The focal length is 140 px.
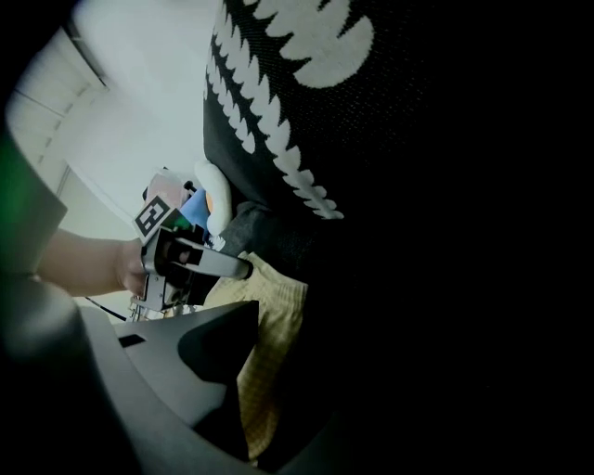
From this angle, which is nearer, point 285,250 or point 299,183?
point 299,183

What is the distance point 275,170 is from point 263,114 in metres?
0.059

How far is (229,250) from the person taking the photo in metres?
0.336

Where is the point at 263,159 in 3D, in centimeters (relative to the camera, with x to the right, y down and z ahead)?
(-3.8, -8.6, 14.6)

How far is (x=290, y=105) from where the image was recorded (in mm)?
69

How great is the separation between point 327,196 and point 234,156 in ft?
0.656

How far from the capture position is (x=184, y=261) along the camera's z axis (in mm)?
139

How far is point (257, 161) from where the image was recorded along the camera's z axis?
16.4cm

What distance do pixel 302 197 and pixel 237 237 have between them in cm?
26.0

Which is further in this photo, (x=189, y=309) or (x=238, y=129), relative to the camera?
(x=189, y=309)

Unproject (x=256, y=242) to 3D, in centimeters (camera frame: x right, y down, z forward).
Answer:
(-7.9, 1.6, 27.3)

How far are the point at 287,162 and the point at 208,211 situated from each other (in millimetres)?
533

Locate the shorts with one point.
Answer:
(264, 361)

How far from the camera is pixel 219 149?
10.41 inches

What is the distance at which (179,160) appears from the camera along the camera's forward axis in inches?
45.13

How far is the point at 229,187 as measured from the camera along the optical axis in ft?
1.304

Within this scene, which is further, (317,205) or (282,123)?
(317,205)

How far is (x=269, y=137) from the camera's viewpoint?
10.8 centimetres
